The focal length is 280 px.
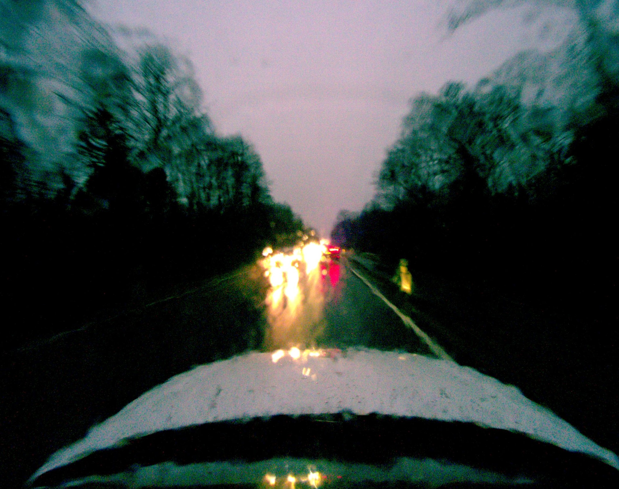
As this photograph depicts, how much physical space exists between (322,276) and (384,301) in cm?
1631

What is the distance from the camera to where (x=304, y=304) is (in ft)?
23.5

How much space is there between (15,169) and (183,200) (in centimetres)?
1643

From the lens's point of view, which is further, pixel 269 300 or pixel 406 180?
pixel 406 180

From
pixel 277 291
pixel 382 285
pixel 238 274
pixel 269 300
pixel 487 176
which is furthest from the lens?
pixel 487 176

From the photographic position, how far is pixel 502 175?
91.5 feet

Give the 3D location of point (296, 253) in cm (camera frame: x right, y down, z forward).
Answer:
(-106, 79, 2324)

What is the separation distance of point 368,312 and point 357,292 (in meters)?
2.63

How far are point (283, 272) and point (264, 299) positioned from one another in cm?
1512

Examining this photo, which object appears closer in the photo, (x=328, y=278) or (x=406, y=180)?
(x=406, y=180)

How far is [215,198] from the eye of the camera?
33.1 m

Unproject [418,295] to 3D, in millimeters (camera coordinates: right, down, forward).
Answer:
(3473, 1614, 8762)

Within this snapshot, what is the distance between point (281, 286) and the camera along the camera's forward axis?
417 inches

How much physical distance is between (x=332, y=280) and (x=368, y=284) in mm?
12898

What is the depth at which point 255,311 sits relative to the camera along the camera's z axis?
262 inches

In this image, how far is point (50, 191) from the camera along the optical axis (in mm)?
11779

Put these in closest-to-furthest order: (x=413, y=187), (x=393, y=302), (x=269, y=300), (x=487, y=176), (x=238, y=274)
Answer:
(x=393, y=302) → (x=269, y=300) → (x=238, y=274) → (x=487, y=176) → (x=413, y=187)

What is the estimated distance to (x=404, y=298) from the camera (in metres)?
8.12

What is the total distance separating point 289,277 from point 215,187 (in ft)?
53.6

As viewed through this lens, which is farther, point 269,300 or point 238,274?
point 238,274

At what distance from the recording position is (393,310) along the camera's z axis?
21.7 ft

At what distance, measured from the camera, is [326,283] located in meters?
23.5

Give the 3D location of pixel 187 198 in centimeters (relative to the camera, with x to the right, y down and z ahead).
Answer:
(-1538, -568, 3619)
